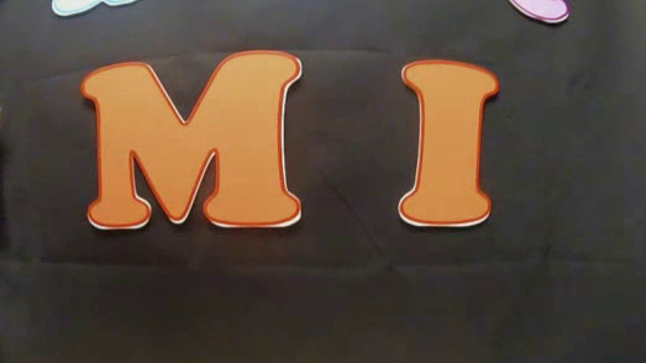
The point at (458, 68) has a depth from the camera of 0.681 m.
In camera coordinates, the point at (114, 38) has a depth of 0.675 m.
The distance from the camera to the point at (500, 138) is 0.684 m.
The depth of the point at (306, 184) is 0.666 m.
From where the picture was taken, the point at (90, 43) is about 0.664 m away.
